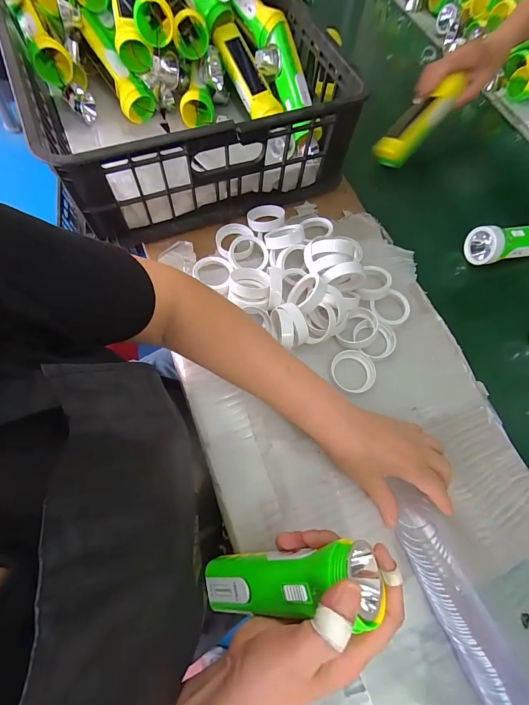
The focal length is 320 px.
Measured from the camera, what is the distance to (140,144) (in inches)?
12.55

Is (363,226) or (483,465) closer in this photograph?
(483,465)

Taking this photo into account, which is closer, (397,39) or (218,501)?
(218,501)

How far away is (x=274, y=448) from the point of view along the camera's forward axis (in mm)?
353

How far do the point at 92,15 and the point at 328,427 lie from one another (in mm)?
605

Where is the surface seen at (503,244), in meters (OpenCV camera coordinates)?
(0.309, -0.139, 0.417)

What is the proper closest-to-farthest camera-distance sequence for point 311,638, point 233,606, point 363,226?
point 311,638, point 233,606, point 363,226

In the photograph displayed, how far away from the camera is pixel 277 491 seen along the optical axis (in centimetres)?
33.8

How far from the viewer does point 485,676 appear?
0.882ft

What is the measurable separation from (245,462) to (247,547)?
7.8cm

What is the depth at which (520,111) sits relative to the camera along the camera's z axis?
1.747 feet

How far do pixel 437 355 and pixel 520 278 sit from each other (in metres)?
0.222

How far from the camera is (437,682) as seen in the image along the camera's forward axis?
28.4cm

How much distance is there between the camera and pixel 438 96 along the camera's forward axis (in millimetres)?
451

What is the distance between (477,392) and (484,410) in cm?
2.2

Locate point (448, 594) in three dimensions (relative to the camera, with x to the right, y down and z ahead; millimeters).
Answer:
(170, 223, 298)

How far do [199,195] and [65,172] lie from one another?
0.508ft

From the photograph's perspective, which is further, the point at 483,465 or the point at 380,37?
the point at 380,37

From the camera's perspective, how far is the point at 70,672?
0.447ft

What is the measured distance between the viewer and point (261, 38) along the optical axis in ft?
1.435

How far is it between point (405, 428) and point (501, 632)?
19.2 centimetres

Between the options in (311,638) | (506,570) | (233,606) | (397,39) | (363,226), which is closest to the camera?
(311,638)

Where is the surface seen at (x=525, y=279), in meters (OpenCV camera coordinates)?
(0.390, -0.109, 0.483)
